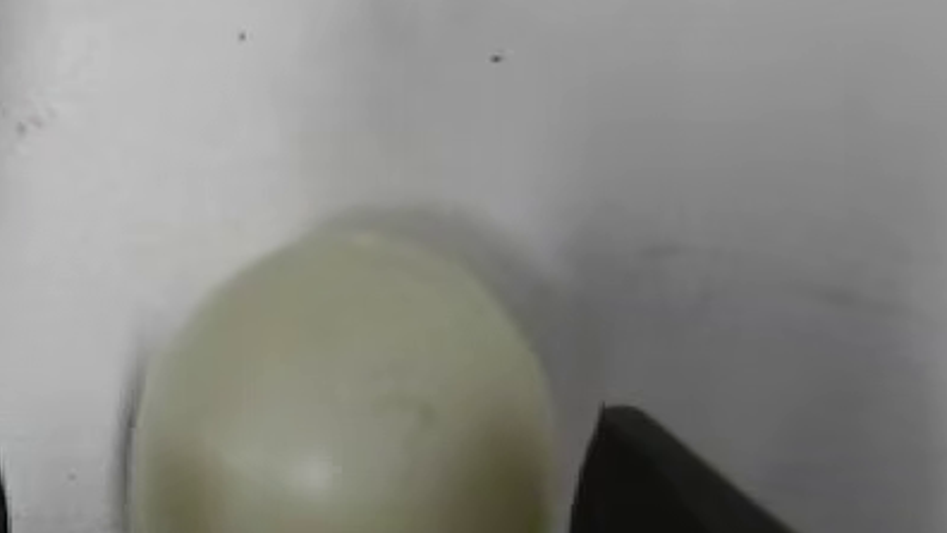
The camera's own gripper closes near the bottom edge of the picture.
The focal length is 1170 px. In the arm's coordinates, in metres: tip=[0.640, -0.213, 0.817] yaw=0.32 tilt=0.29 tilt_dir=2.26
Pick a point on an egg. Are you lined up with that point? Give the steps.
Egg: at (340, 481)
Where the gripper would land: (292, 515)
Offset right in the image ~ 0.005 m
Offset up in the image ~ 0.005 m
Image right, in the arm's axes = (cos(yaw), sin(yaw)) = (cos(0.32), sin(0.32)) = (0.949, 0.315)
Image up, in the arm's axes = (-sin(yaw), cos(yaw)) = (-0.315, 0.949)
Move = offset right * image right + offset up * image up = 0.005 * (0.949, 0.315) + 0.005 * (-0.315, 0.949) = (0.003, 0.006) m
New position = tip + move = (0.640, -0.213) + (0.003, 0.006) = (0.643, -0.207) m
Length of the move = sqrt(0.003**2 + 0.006**2) = 0.007 m
Lined up (within 0.02 m)? 0.007 < 0.02, so yes
